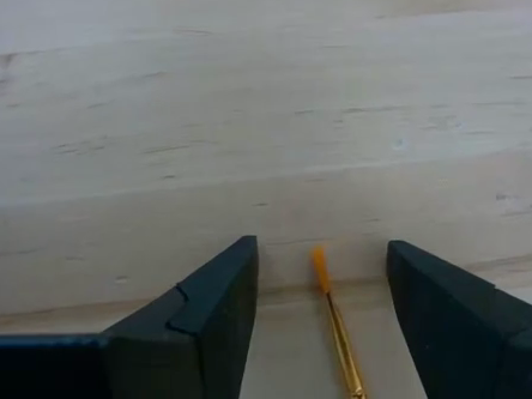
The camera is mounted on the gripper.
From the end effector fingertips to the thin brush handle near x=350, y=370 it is 32 millimeters.
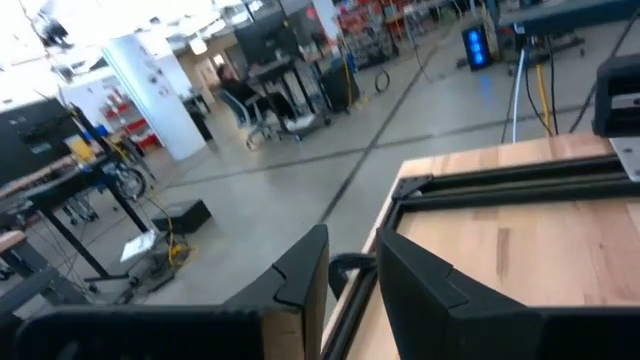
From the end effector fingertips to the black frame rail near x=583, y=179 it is 439 millimeters.
